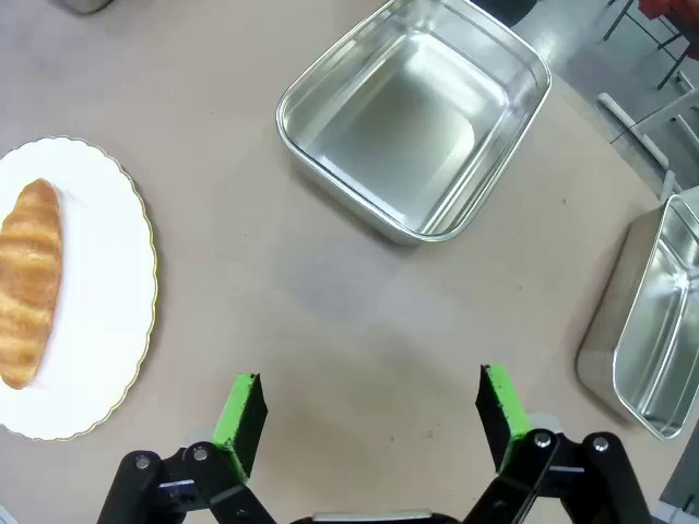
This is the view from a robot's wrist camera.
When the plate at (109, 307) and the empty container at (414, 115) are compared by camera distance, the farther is the empty container.
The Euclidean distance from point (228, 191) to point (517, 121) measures 20.7 centimetres.
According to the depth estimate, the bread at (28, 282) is 19.6 centimetres from the camera.
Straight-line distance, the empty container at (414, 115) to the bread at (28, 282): 29.5 centimetres.
